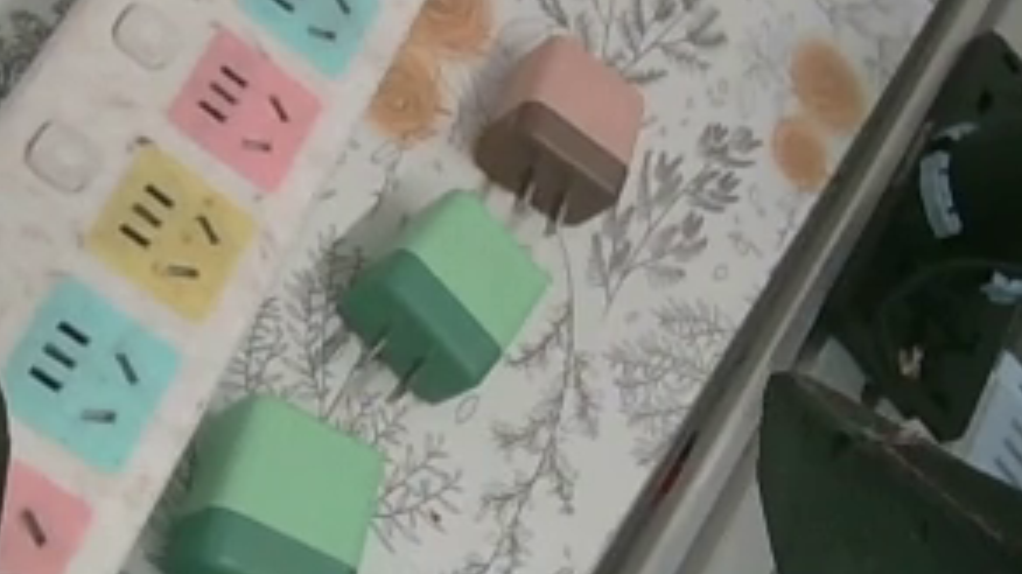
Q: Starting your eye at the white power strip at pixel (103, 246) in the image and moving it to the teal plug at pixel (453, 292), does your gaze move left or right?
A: Right.
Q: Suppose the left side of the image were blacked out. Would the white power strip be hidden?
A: Yes.
